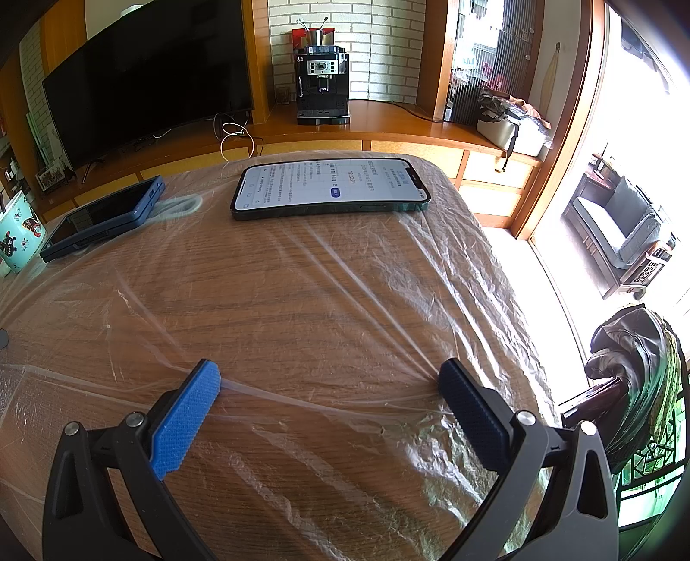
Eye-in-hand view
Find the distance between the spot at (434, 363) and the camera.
Around 4.5 inches
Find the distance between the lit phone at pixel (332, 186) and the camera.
Around 7.2 inches
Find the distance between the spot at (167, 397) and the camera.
Around 2.9 inches
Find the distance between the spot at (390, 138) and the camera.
Around 36.8 inches
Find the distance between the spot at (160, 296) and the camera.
Around 5.3 inches
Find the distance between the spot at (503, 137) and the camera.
Around 34.3 inches
